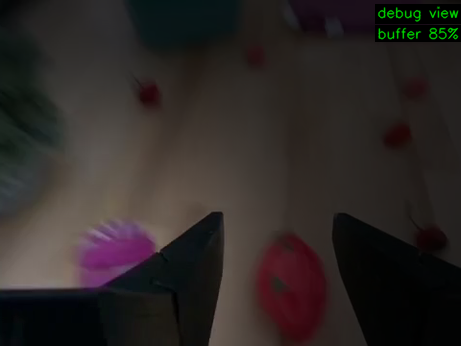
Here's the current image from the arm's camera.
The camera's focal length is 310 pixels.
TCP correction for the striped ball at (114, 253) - 10 centimeters left / 6 centimeters down
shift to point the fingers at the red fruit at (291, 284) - 2 centimeters right / 8 centimeters down
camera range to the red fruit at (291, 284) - 20 centimeters
